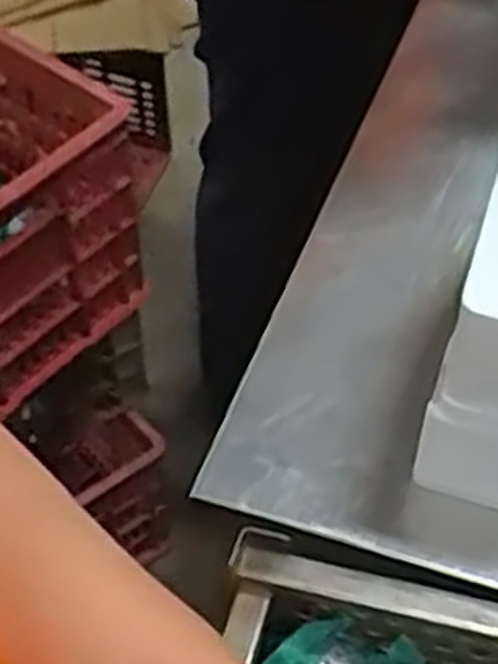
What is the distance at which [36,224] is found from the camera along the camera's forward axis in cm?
103.8

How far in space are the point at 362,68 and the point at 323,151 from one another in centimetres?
13.0

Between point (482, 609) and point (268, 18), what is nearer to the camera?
point (482, 609)

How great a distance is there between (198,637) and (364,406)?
1.086 ft

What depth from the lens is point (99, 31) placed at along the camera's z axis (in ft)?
5.173

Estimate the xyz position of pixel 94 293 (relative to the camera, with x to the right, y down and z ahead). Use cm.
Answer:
(-15.8, -3.8, 112.1)

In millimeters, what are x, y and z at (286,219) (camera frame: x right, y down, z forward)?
(47, -136, 1329)

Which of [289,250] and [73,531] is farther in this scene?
[289,250]

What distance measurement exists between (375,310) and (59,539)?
41.9cm

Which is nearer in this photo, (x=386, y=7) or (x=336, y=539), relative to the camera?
(x=336, y=539)

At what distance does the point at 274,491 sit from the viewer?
0.683 m

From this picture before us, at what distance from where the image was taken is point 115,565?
42.8cm

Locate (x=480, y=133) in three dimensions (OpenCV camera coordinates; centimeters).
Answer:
(20.0, -16.9, 91.9)

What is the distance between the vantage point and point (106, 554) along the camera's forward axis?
1.404 feet

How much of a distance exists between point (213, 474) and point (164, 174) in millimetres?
1402

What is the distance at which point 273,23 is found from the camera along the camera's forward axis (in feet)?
3.584

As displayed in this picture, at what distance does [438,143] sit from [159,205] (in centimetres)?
114.3

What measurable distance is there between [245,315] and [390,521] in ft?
2.829

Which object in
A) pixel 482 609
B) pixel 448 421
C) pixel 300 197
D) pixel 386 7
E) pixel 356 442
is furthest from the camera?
pixel 300 197

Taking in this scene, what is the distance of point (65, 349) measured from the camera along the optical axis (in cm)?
113.8

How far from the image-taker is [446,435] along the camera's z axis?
2.123ft

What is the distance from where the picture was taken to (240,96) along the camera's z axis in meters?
1.210

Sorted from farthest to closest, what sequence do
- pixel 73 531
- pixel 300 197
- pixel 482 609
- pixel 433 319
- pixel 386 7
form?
pixel 300 197 > pixel 386 7 > pixel 433 319 > pixel 482 609 > pixel 73 531
